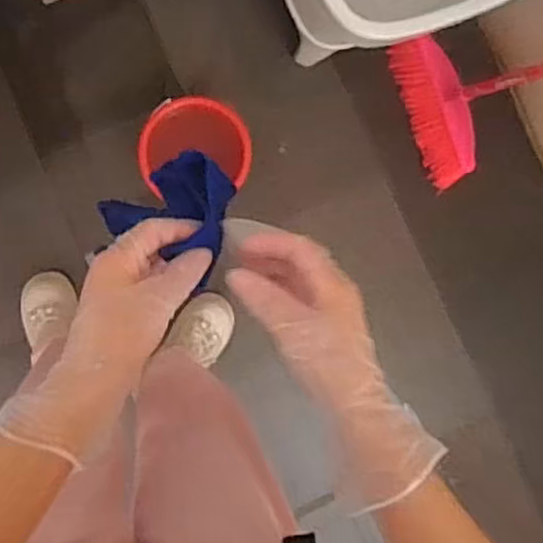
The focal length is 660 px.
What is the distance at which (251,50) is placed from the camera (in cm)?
132.6

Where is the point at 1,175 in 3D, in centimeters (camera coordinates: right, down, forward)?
(-54.0, -19.4, 125.1)

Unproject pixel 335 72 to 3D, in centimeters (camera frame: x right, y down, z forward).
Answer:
(12.6, -41.1, 131.0)

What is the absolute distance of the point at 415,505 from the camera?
0.420 m

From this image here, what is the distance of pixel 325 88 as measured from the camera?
4.362ft

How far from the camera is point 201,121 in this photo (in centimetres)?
110.9

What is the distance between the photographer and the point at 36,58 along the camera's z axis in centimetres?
121.3

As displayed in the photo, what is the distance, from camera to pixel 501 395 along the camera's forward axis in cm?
239.9

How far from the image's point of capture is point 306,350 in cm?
40.4

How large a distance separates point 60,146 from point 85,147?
0.050 m

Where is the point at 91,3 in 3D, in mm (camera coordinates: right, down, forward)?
(-358, -533, 1210)

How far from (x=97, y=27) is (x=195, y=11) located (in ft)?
0.680

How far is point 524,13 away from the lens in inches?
47.13

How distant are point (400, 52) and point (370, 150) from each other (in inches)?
7.96

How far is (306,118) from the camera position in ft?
4.488
